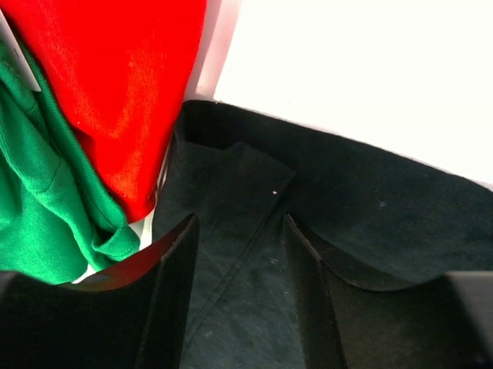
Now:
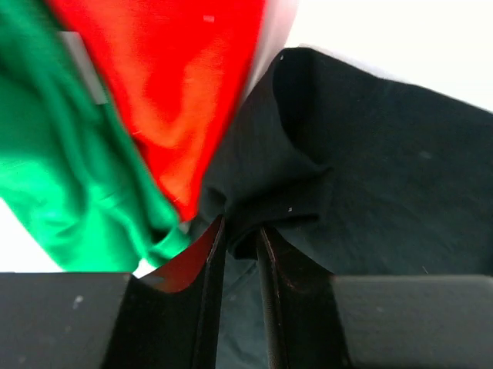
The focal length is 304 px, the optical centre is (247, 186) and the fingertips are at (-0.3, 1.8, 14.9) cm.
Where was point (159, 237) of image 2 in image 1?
[105, 237]
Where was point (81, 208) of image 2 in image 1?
[16, 207]
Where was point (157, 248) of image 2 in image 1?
[103, 249]
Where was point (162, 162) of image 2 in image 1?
[107, 156]
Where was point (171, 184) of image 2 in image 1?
[117, 179]
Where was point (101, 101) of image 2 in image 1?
[35, 87]
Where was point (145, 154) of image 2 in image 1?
[86, 148]
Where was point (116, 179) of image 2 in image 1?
[54, 172]
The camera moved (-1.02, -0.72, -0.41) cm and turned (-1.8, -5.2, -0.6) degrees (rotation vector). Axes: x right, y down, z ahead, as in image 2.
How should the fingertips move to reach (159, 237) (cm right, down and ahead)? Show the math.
Same point in image 1: (105, 237)
Lens distortion: small
Without the rotation = (105, 237) rotated by (1.8, 5.2, 0.6) degrees = (137, 224)
Shift in x = 137 − 159 = -22 px
Pixels from centre = 137 − 247 = -110 px
Depth = (focal length × move right − pixels from centre × move ahead) / shift = (304 × (-1.02) − (-110) × (-0.41)) / (-22) = (-310.08 − 45.1) / (-22) = -355.18 / (-22) = 16.1 cm
Right of the camera = (x − centre x) × depth / focal length = (159 − 247) × 16.1 / 304 = -4.7 cm
Down from the camera = (y − centre y) × depth / focal length = (237 − 186) × 16.1 / 304 = 2.7 cm
Offset = (right, down, depth) − fingertips = (-4.7, 2.7, 16.1) − (-0.3, 1.8, 14.9) = (-4.4, 0.9, 1.2) cm
Between the fingers? maybe
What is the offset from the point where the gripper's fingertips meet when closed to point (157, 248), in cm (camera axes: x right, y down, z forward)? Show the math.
Same point in image 1: (103, 249)
Lens distortion: small
Without the rotation = (103, 249) rotated by (1.8, 5.2, 0.6) degrees = (136, 236)
Shift in x = 136 − 157 = -21 px
Pixels from centre = 136 − 247 = -111 px
Depth = (focal length × move right − pixels from centre × move ahead) / shift = (304 × (-1.02) − (-111) × (-0.41)) / (-21) = (-310.08 − 45.51) / (-21) = -355.59 / (-21) = 16.9 cm
Right of the camera = (x − centre x) × depth / focal length = (157 − 247) × 16.9 / 304 = -5.0 cm
Down from the camera = (y − centre y) × depth / focal length = (248 − 186) × 16.9 / 304 = 3.4 cm
Offset = (right, down, depth) − fingertips = (-5.0, 3.4, 16.9) − (-0.3, 1.8, 14.9) = (-4.7, 1.6, 2.0) cm
Between the fingers? no
